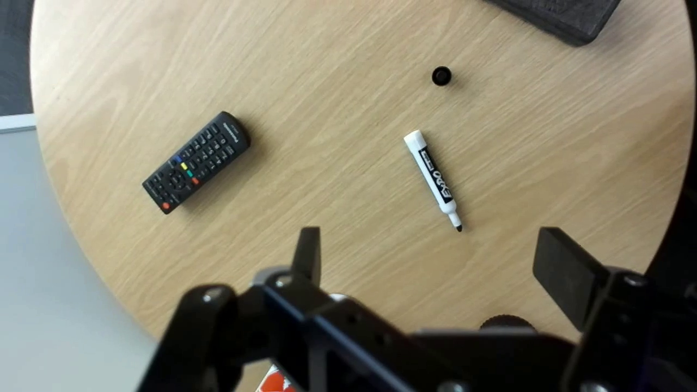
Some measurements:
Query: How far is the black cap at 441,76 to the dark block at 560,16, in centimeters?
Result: ~10.8 centimeters
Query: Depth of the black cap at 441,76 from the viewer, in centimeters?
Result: ~37.7 centimeters
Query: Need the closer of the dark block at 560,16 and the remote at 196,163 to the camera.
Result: the dark block
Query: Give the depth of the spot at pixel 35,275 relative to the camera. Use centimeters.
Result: ~63.7 centimeters
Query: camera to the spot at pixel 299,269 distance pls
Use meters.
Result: ~0.125 meters
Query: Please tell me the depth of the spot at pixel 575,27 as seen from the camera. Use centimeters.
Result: ~33.9 centimeters
